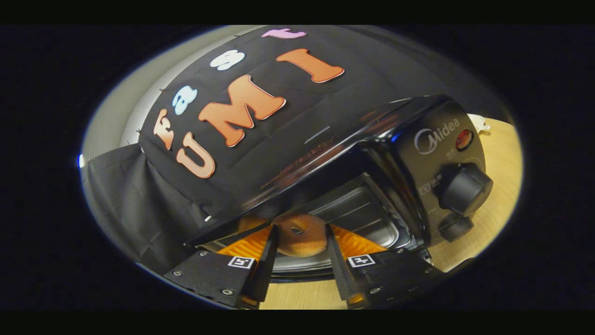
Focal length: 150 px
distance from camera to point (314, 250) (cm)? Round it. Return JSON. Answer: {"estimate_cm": 12}
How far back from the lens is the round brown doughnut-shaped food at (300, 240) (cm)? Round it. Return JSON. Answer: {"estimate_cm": 12}
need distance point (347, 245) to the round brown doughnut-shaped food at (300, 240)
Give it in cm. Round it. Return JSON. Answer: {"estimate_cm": 5}
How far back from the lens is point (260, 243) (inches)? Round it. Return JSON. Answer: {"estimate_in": 4}
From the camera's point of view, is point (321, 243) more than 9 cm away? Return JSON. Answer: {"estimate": true}
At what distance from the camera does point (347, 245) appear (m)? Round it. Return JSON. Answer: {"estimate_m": 0.10}
